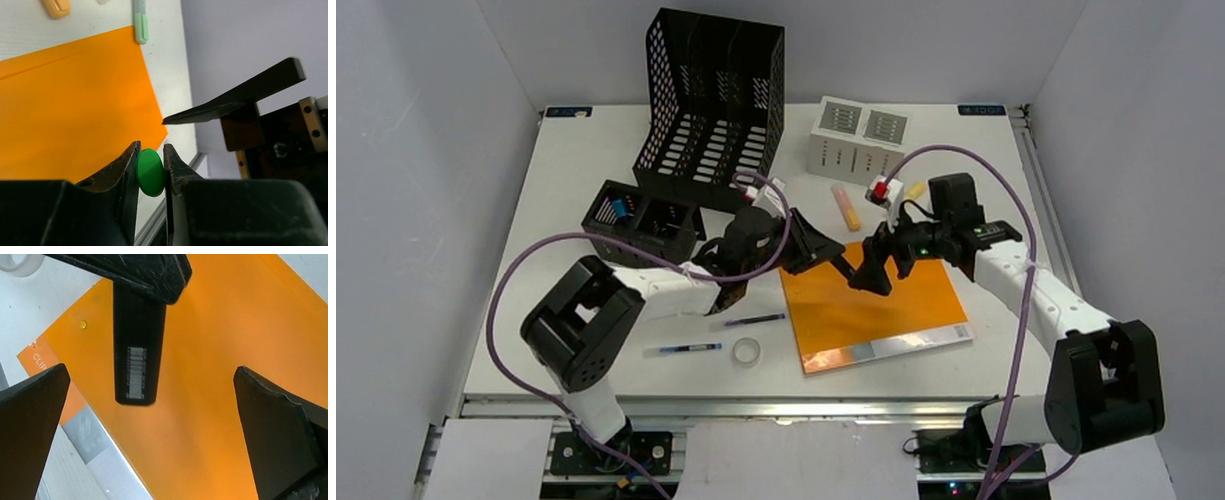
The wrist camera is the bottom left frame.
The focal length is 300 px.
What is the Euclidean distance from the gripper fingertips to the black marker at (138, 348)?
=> Approximately 0.014 m.
